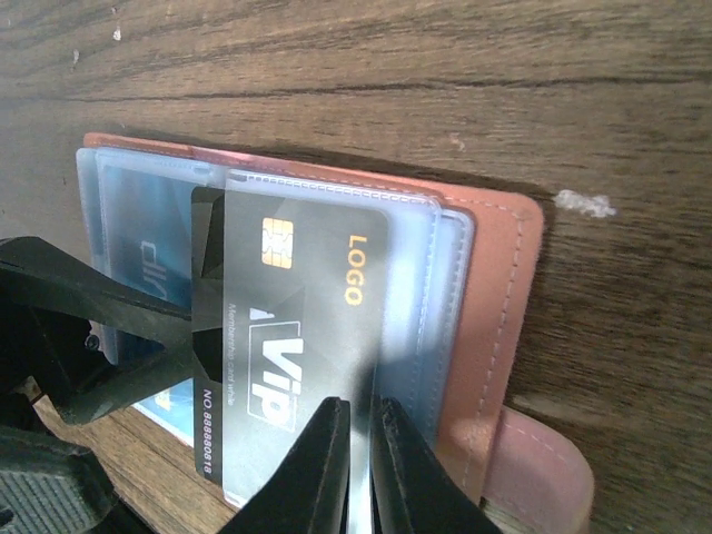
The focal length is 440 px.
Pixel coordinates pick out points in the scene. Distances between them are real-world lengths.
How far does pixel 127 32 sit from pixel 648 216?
0.532 feet

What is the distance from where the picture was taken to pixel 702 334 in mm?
66

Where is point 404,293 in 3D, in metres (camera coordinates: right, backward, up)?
(0.010, -0.085, -0.005)

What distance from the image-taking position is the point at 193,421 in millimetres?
135

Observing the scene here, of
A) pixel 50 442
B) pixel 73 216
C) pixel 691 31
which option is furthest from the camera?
pixel 73 216

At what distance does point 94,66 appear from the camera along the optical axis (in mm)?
162

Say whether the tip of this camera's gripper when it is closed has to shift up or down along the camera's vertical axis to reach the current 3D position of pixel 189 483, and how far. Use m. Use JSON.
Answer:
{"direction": "down", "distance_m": 0.049}

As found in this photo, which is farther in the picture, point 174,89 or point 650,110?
point 174,89

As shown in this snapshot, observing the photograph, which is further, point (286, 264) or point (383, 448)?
point (286, 264)

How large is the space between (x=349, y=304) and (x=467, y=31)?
0.057 metres

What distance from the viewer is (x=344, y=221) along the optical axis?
0.087 m

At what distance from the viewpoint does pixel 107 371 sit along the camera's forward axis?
0.147m

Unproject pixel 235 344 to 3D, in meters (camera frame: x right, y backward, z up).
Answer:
(-0.030, -0.108, -0.019)

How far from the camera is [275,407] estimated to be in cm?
10.6

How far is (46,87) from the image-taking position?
0.616 ft

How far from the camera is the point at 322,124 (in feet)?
0.338

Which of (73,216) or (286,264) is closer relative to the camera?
(286,264)

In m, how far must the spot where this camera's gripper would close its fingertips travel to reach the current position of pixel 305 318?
0.026

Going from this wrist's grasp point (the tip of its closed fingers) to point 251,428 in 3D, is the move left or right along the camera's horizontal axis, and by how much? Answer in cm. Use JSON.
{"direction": "left", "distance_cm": 2.8}

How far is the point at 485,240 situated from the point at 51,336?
137 millimetres

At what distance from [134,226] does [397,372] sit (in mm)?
94

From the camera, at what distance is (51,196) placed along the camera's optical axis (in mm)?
202

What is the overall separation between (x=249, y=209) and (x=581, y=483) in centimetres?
8.6

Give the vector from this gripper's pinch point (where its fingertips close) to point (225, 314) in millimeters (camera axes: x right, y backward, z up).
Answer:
(-34, -13, 23)

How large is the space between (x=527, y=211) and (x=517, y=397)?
0.036 m

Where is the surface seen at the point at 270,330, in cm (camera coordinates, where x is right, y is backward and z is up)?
(-1.9, -10.2, -1.5)

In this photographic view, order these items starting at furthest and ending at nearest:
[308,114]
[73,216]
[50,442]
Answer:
1. [73,216]
2. [308,114]
3. [50,442]
